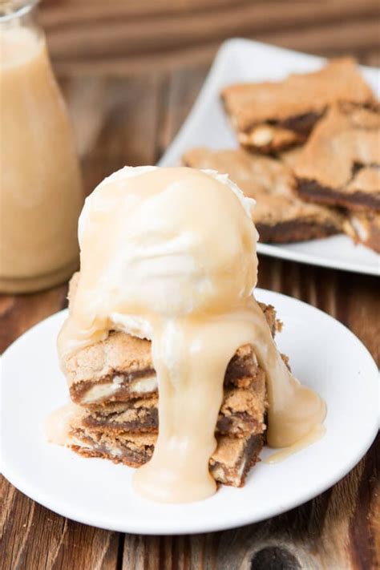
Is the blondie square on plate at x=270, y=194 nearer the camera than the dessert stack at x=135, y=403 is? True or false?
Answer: false
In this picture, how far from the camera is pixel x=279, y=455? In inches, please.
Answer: 19.5 inches.
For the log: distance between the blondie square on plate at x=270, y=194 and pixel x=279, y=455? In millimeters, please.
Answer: Roughly 198 millimeters in a straight line.
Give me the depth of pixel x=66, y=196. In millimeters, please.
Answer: I'd say 637 millimeters.
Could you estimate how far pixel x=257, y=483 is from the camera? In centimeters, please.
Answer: Roughly 48.0 centimeters from the viewpoint.
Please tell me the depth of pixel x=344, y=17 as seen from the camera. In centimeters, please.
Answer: The depth is 86.5 centimeters.
